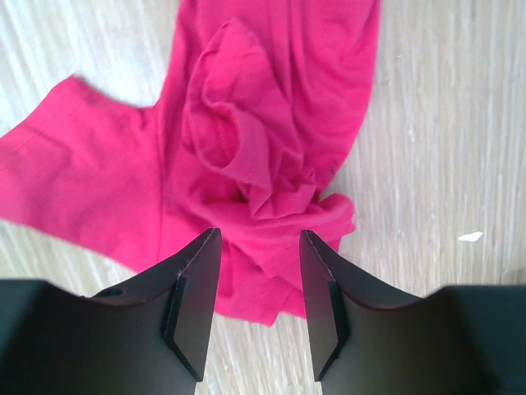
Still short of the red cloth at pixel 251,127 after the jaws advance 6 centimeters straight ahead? yes
